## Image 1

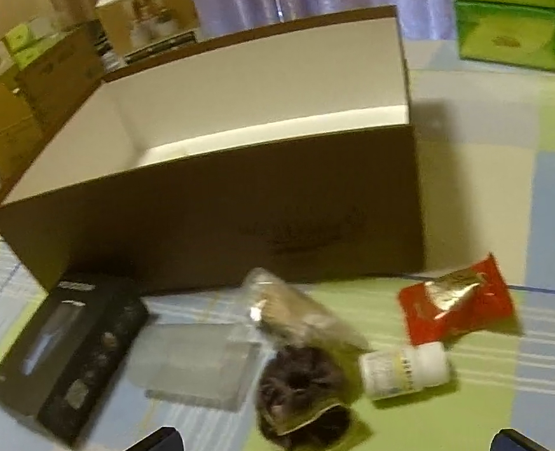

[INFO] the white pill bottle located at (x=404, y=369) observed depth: 24.1 cm
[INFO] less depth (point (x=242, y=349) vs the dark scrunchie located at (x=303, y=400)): the dark scrunchie located at (x=303, y=400)
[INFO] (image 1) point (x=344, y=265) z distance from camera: 32.7 cm
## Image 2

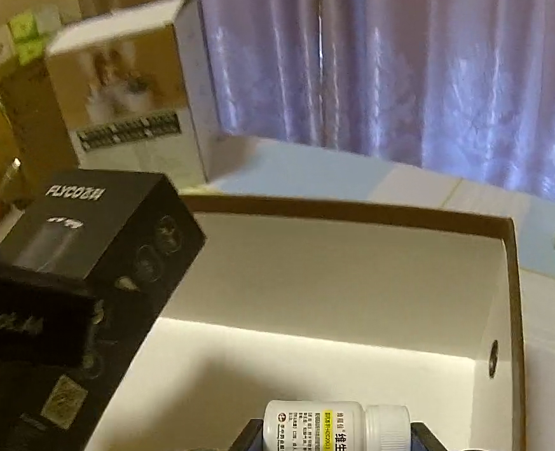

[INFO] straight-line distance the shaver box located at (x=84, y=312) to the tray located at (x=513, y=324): 16.1 cm
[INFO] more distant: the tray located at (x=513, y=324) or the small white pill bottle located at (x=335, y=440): the tray
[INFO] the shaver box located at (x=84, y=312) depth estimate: 10.8 cm
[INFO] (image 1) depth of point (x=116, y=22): 62.1 cm
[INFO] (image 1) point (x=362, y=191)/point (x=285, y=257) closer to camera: point (x=362, y=191)
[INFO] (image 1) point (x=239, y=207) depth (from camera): 30.5 cm
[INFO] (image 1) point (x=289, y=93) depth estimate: 50.7 cm
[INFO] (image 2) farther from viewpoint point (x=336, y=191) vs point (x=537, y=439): point (x=336, y=191)
